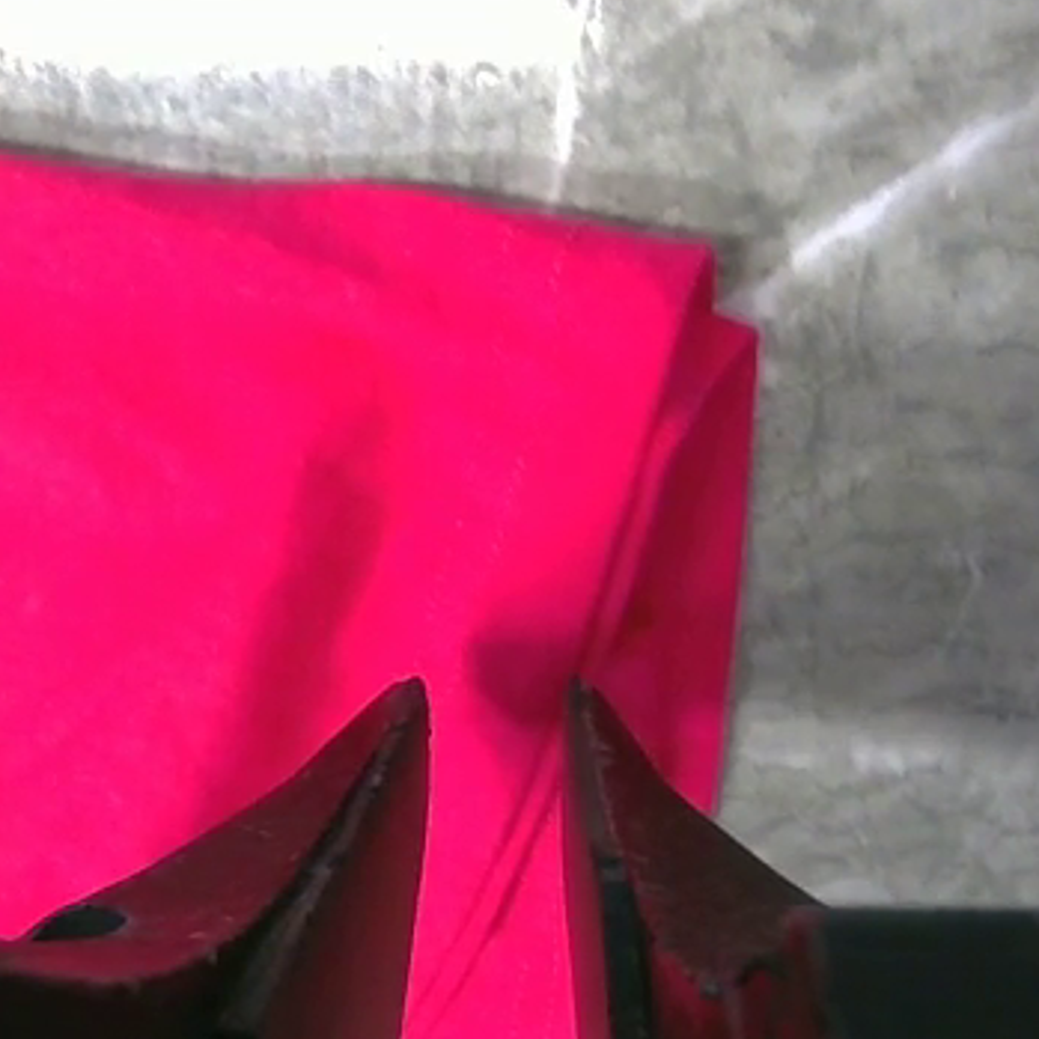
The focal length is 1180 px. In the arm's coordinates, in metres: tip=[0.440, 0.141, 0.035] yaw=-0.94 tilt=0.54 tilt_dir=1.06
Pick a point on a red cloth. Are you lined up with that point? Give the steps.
Red cloth: pixel (10, 495)
Where the gripper would land: (513, 671)
Error right in the picture ≈ -0.073 m
Error up in the picture ≈ 0.020 m
Picture right, in the arm's axes = (cos(yaw), sin(yaw)) = (cos(-0.94), sin(-0.94)) = (0.590, -0.808)
Picture up, in the arm's axes = (-sin(yaw), cos(yaw)) = (0.808, 0.590)
Move = error right × picture right + error up × picture up = -0.073 × (0.590, -0.808) + 0.020 × (0.808, 0.590) = (-0.027, 0.071) m
New position = tip + move = (0.440, 0.141) + (-0.027, 0.071) = (0.413, 0.212) m
Distance to move = √((-0.027)² + 0.071²) = 0.076 m
Lined up (within 0.02 m)? 0.076 ≥ 0.02, so no
